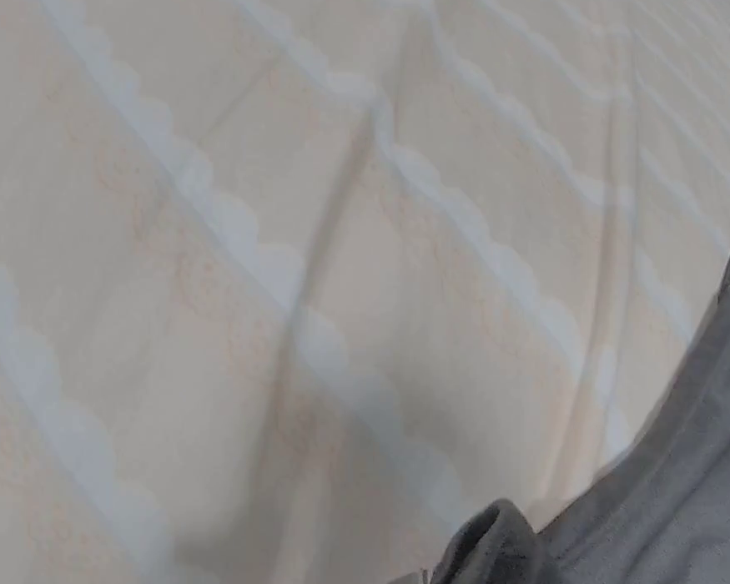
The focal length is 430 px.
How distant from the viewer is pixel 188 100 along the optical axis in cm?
15.8

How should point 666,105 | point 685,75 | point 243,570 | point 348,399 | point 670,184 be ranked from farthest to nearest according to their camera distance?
1. point 685,75
2. point 666,105
3. point 670,184
4. point 348,399
5. point 243,570

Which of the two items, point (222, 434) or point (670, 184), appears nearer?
point (222, 434)

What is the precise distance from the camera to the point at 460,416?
0.429 ft

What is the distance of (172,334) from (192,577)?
2.65 inches

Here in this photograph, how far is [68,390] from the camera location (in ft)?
0.362

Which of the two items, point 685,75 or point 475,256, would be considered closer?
point 475,256

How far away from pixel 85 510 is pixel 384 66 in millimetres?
197

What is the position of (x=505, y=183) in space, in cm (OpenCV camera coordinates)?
(5.8, -4.7, 17.6)

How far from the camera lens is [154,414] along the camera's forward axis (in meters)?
0.113

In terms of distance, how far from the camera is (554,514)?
0.397 feet

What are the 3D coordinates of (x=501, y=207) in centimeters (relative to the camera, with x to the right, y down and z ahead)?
(5.4, -3.5, 17.0)

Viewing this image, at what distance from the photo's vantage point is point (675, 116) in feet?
0.794

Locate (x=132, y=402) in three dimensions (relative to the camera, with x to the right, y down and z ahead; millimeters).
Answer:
(-66, 29, 113)

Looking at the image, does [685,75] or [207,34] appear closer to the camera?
[207,34]

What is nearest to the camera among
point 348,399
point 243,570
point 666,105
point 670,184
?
point 243,570

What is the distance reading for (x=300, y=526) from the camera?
0.354ft

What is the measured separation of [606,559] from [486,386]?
70mm

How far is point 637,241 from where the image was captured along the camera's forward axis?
7.09 inches

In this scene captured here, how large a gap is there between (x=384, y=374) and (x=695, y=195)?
22.0cm

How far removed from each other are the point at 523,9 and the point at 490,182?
0.157 m

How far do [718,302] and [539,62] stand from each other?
0.534ft

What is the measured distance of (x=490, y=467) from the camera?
4.94 inches
